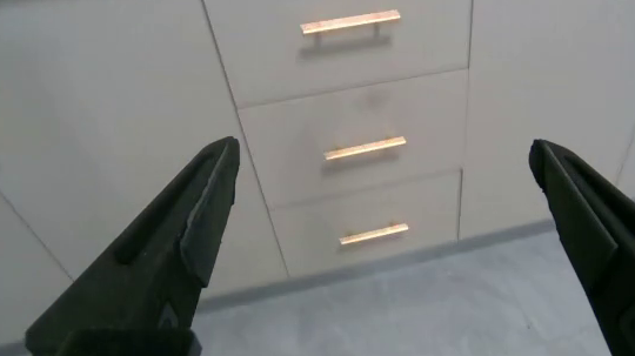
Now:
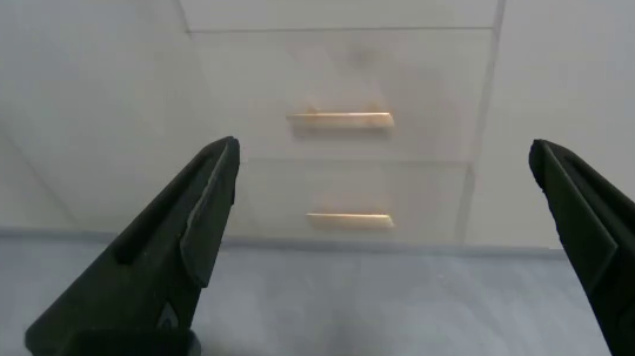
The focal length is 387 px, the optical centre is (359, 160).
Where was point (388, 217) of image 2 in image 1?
[405, 225]
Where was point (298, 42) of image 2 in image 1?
[328, 97]
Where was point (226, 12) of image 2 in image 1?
[271, 83]
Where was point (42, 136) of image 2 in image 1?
[71, 231]
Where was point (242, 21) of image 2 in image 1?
[284, 88]
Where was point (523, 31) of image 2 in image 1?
[485, 62]
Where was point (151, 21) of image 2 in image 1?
[204, 101]
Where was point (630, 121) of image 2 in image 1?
[558, 111]
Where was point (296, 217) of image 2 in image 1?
[324, 249]
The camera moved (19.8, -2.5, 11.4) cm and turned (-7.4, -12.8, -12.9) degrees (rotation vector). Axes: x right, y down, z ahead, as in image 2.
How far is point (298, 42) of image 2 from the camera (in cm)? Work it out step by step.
In image 1: (328, 97)
Lens distortion: small
Corrected for the turn = (328, 97) rotated by (7.4, 12.8, 12.9) degrees = (436, 48)
Parallax in x = 436 - 298 = 138 px
Pixels from centre = 436 - 359 = 77 px
Depth = (focal length * move right - pixels from centre * move ahead) / parallax = (387 * 19.8 - 77 * 11.4) / 138 = (7662.6 - 877.8) / 138 = 6784.8 / 138 = 49.2 cm
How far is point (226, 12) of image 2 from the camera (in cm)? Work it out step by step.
In image 1: (271, 83)
Lens distortion: small
Corrected for the turn = (271, 83) rotated by (7.4, 12.8, 12.9) degrees = (382, 23)
Parallax in x = 382 - 226 = 156 px
Pixels from centre = 382 - 359 = 23 px
Depth = (focal length * move right - pixels from centre * move ahead) / parallax = (387 * 19.8 - 23 * 11.4) / 156 = (7662.6 - 262.2) / 156 = 7400.4 / 156 = 47.4 cm
